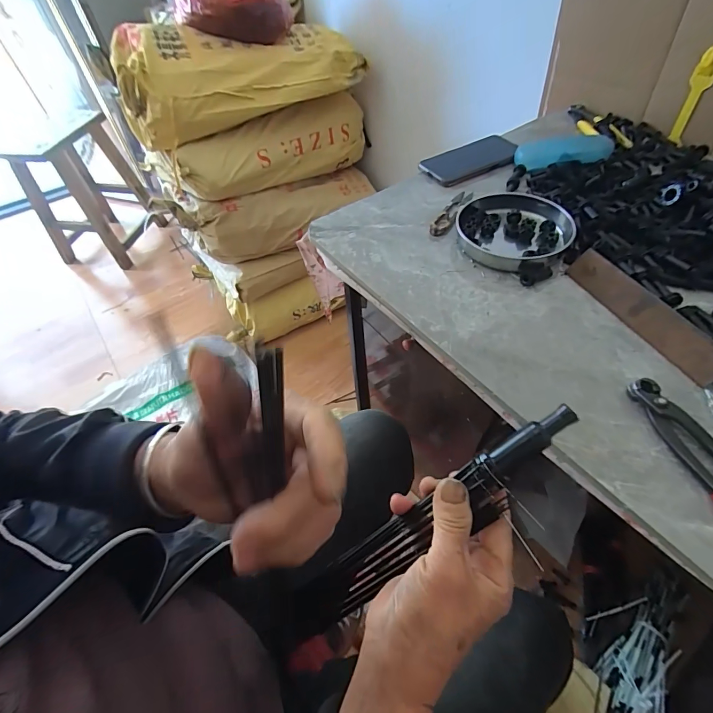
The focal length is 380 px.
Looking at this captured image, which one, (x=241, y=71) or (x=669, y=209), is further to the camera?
(x=241, y=71)

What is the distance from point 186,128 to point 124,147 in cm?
131.9

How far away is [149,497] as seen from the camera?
0.773 feet

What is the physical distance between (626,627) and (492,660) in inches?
27.50

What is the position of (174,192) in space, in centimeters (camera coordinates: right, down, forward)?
(-55.9, -50.8, 118.3)

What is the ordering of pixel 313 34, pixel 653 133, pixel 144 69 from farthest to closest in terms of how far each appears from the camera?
pixel 313 34 > pixel 144 69 > pixel 653 133

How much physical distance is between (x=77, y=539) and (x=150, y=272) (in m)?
2.00

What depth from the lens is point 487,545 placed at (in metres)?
0.25

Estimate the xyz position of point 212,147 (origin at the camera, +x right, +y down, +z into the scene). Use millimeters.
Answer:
(-387, -568, 1037)

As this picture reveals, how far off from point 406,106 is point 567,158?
1082mm

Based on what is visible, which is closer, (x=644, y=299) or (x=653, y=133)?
(x=644, y=299)

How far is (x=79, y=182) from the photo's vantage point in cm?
184.5

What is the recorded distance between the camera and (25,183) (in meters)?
1.87

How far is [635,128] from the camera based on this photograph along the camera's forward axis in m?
0.68

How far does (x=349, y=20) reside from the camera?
185.9 cm

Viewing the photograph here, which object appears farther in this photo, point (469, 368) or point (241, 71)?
point (241, 71)

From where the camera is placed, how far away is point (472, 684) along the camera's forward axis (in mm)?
383

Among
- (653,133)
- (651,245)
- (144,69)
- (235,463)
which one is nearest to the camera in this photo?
(235,463)

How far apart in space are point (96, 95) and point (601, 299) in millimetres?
2664

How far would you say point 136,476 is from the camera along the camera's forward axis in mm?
235

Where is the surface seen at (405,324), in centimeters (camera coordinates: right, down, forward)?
(5.6, -3.7, 43.0)

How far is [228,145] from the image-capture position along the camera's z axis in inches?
41.22

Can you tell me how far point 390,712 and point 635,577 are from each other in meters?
0.99
